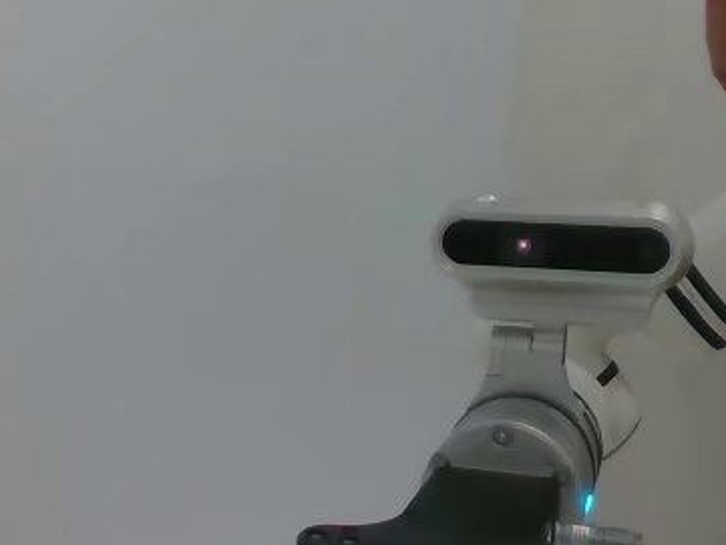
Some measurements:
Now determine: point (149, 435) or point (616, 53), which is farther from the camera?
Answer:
Point (616, 53)
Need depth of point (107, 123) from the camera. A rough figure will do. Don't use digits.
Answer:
Eighty-three centimetres
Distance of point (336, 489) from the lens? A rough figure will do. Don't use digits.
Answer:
Eighty-two centimetres
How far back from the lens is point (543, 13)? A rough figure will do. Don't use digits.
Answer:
One hundred seventy-two centimetres
